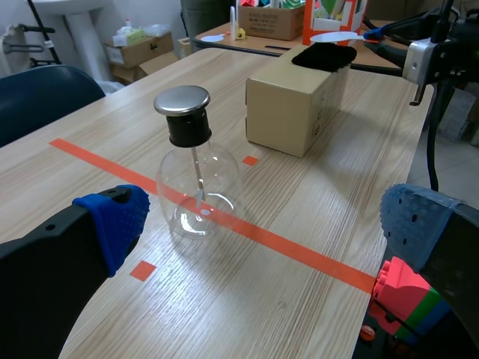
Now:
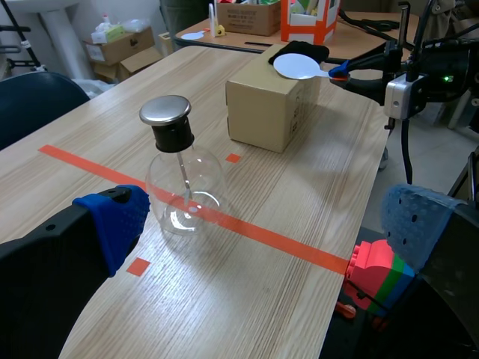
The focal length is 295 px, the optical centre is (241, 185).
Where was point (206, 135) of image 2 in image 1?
[222, 136]
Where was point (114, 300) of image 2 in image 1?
[114, 305]
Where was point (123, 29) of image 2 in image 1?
[144, 33]
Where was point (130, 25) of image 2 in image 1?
[151, 29]
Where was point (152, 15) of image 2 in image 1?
[173, 21]
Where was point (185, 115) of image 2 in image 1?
[203, 107]
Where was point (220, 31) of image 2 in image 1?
[240, 35]
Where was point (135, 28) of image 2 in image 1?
[156, 33]
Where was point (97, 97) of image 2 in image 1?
[113, 94]
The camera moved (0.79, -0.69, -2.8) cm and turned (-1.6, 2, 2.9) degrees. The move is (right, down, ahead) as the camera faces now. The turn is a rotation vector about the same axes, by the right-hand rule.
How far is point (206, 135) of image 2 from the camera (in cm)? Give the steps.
Match in image 1: (222, 136)
Lens distortion: small
Without the rotation = (222, 136) rotated by (1.6, -2, -2.9) degrees = (209, 129)
Disparity in y = 129 - 135 = -6 px, too small to triangulate
Depth by eye ~ 51.7 cm
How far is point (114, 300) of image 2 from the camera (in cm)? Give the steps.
Match in image 1: (114, 305)
Lens distortion: small
Without the rotation = (114, 305) rotated by (1.6, -2, -2.9) degrees = (109, 304)
Disparity in x = 109 - 114 = -5 px, too small to triangulate
Depth by eye ~ 30.6 cm
